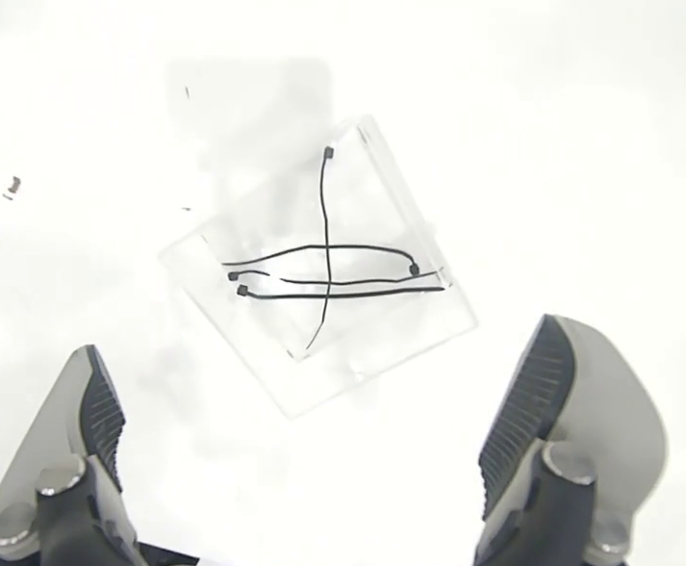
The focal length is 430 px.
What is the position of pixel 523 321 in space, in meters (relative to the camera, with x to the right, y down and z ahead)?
(0.090, 0.021, 0.222)

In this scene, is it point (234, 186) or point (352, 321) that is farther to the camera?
point (352, 321)

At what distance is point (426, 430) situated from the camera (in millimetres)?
245

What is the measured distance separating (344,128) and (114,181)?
104 millimetres

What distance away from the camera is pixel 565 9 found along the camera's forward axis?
17.3 cm

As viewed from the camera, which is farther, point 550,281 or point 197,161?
point 550,281

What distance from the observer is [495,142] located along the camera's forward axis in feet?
0.621

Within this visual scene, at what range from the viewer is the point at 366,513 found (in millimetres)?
268

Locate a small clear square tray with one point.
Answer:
[368, 350]

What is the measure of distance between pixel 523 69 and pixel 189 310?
0.587 feet

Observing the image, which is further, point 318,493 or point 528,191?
point 318,493

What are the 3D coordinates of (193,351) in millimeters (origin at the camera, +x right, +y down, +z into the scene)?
(-80, 37, 219)

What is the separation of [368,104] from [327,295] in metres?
0.086

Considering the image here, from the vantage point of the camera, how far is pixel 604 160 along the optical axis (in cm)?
19.4

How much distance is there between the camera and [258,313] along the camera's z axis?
0.213 m

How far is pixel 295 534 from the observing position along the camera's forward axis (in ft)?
0.899

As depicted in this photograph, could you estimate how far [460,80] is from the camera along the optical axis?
180 millimetres

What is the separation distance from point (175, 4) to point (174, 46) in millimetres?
14
